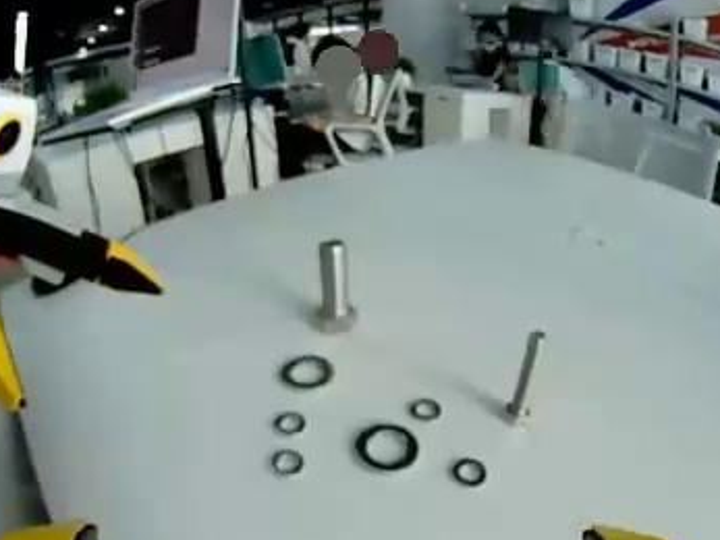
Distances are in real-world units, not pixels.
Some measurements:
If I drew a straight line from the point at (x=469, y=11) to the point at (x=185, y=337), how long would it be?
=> Roughly 4.382 m.
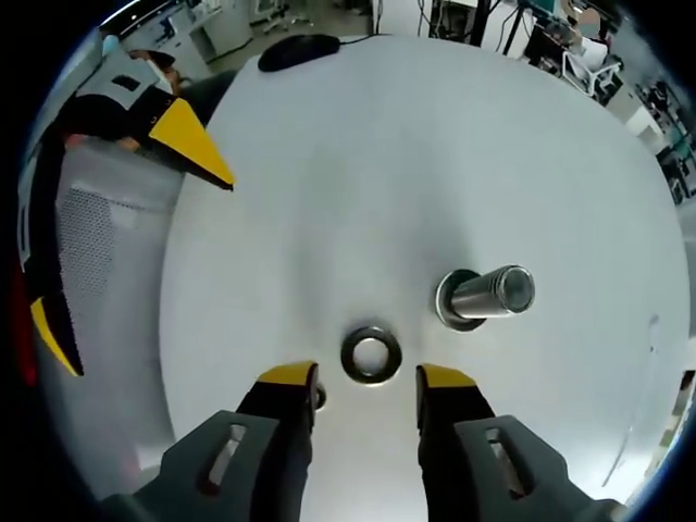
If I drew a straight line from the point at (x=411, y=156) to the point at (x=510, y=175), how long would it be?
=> Roughly 0.083 m.
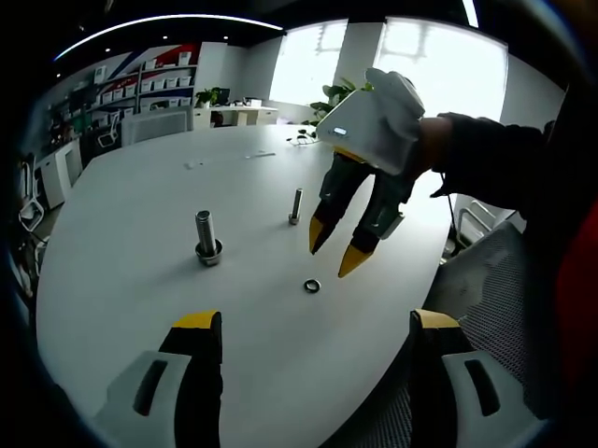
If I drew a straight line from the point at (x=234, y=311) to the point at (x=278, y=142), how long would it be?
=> Roughly 0.755 m.
